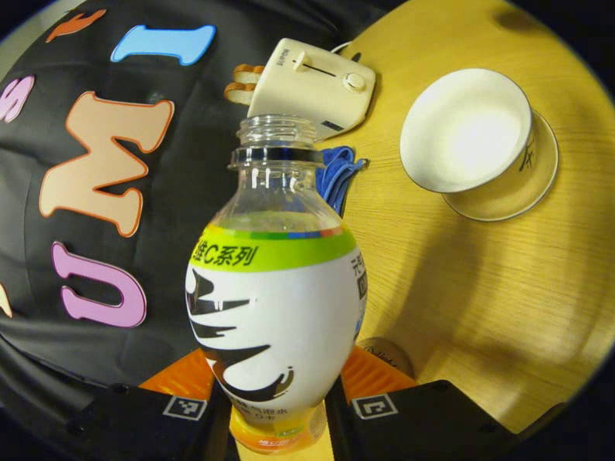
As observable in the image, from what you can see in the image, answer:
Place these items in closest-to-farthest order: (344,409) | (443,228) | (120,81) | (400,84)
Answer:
(344,409) → (443,228) → (400,84) → (120,81)

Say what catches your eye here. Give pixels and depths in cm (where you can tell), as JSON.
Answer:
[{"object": "open teacup", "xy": [463, 132]}, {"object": "blue cloth", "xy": [334, 174]}, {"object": "round coaster", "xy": [389, 353], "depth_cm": 17.5}, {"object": "wooden table", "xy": [503, 298]}, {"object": "cream toaster", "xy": [314, 89], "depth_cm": 30.8}, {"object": "uncapped water bottle", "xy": [276, 313]}]

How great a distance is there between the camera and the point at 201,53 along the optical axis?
48.9 centimetres

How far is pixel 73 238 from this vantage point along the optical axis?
0.460 metres

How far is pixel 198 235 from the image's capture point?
1.982ft

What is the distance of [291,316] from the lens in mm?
65

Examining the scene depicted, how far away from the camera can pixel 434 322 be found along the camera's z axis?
0.156 m

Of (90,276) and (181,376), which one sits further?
(90,276)

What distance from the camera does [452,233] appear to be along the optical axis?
17.1cm

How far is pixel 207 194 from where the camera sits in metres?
0.596

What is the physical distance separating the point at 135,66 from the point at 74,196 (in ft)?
1.538

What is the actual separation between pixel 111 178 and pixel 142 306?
0.421 m

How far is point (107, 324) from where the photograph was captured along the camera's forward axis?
51.7 cm

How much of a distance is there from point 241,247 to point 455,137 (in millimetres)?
179

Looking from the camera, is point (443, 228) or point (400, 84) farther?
point (400, 84)

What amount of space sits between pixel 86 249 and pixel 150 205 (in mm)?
251

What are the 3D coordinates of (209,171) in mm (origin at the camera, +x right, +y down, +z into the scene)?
(-250, -175, 588)

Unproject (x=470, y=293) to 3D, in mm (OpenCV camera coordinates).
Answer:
(113, 48, 139)
